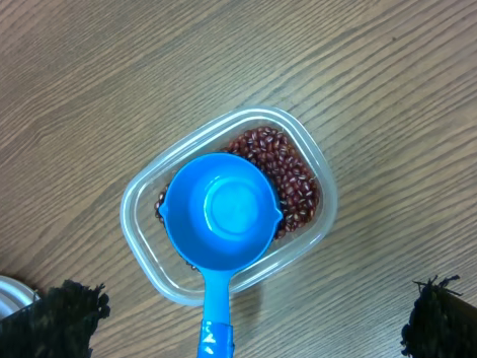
| lateral correction for the blue scoop | left |
| the blue scoop offset from the fingertips along pointing direction | 16.4 cm |
